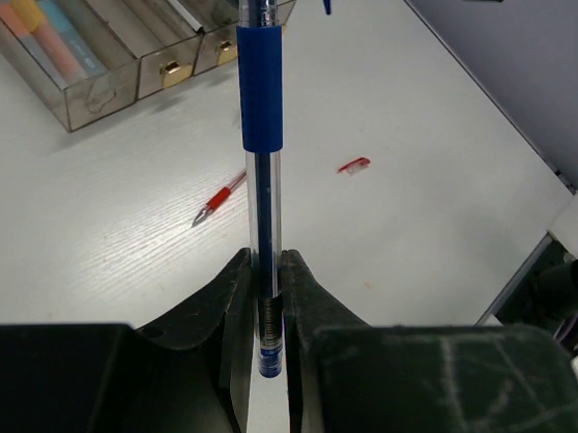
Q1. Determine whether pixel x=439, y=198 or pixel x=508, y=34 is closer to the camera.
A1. pixel x=439, y=198

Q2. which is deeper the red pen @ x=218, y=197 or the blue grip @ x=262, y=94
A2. red pen

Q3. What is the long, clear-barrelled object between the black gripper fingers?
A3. A pen

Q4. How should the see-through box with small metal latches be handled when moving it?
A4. Keep it level and support its base

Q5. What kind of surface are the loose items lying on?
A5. A plain white tabletop

